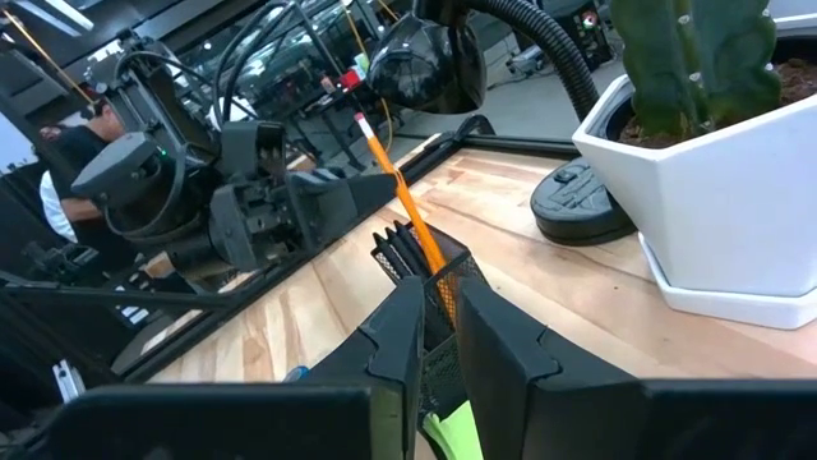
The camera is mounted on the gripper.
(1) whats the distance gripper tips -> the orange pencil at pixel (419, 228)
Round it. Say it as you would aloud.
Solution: twenty-one centimetres
